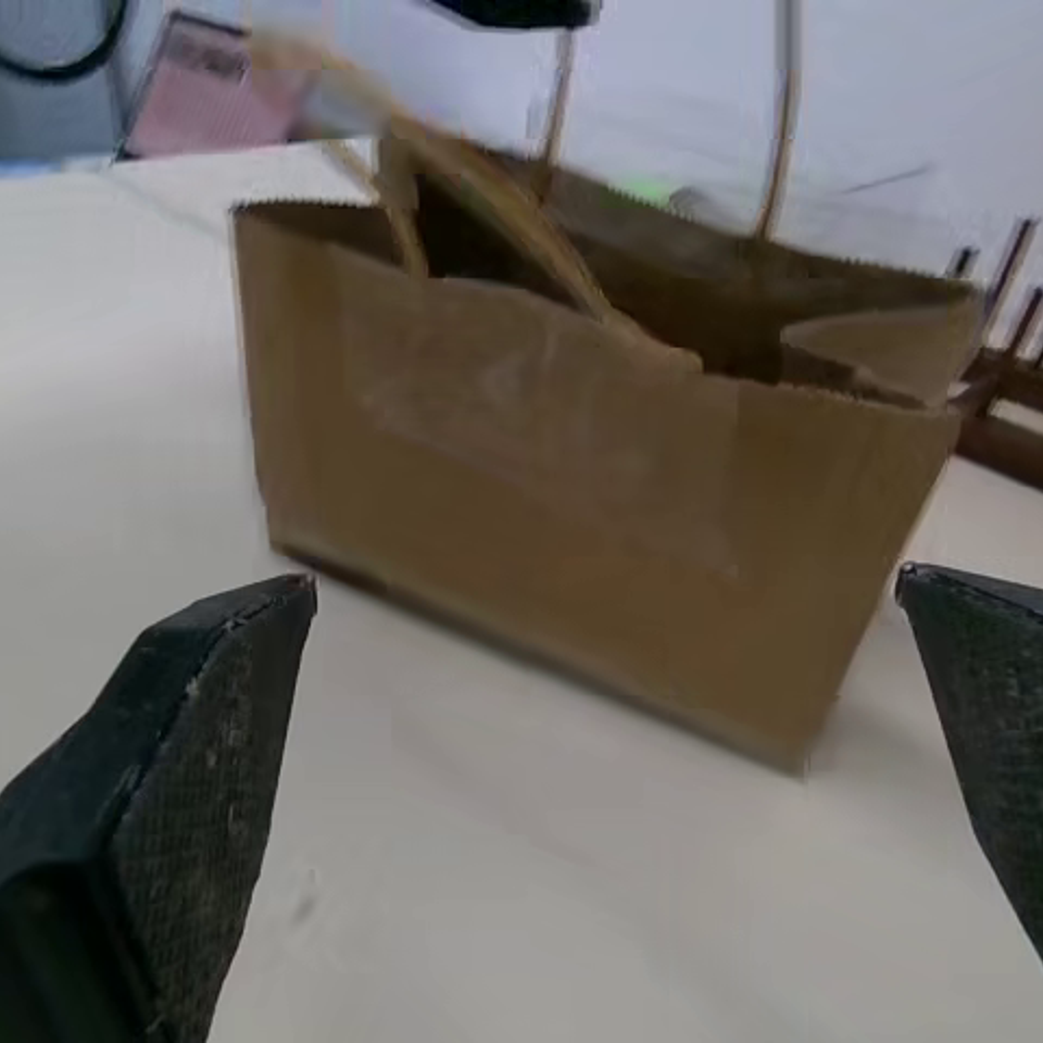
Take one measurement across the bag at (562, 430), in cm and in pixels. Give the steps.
True size ≈ 19.8 cm
Opposite edges: (242, 317), (900, 549)
Size in the image = √((900 − 242)² + (549 − 317)²) = 698 px
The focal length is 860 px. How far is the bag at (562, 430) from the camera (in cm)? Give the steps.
Distance = focal length × true size ÷ size in the image = 860 × 19.8 ÷ 698 = 24.4 cm
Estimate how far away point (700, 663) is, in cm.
24.7
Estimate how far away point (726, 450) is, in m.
0.211
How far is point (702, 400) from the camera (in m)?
0.208
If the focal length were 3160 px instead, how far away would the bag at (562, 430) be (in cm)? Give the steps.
Distance = focal length × true size ÷ size in the image = 3160 × 19.8 ÷ 698 = 89.6 cm
